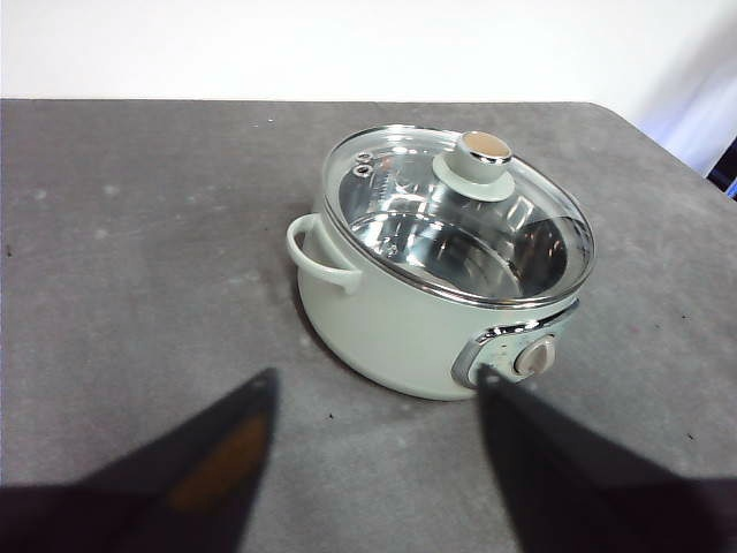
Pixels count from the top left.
Prompt: the depth at the pot located at (443, 271)? Report lengths in mm. Tell me briefly.
Response: The pot located at (443, 271) sits 539 millimetres from the camera.

Prompt: What's the depth of the spot at (719, 252) in this frame? Report lengths in mm. Tell me briefly.
Response: The spot at (719, 252) lies at roughly 763 millimetres from the camera.

Prompt: Looking at this photo, what's the depth of the spot at (453, 168)? Report lengths in mm. Tell me briefly.
Response: The camera sees the spot at (453, 168) at a depth of 414 millimetres.

Prompt: What is the direct line distance between the spot at (509, 241) and the pot located at (443, 271)? Report lengths in mm. Tell me briefly.
Response: distance from the spot at (509, 241) to the pot located at (443, 271) is roughly 72 millimetres

